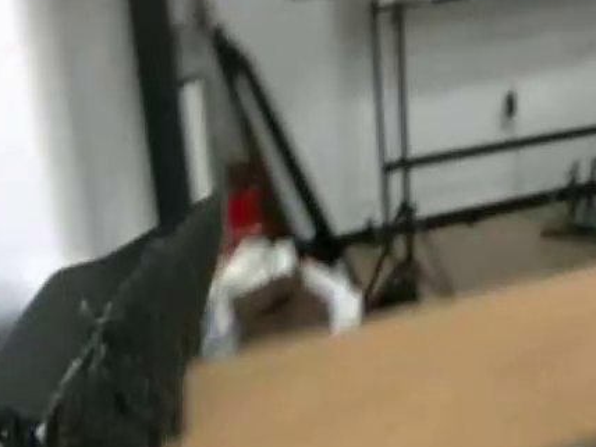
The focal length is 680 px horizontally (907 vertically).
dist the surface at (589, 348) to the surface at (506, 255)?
2.285 metres
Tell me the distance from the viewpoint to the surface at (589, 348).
0.625 metres
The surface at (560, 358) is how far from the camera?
0.620 metres
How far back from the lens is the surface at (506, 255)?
2.826 metres
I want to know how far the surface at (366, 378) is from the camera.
0.645 metres
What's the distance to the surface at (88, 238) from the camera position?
0.770 metres
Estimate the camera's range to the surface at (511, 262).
2.771 metres
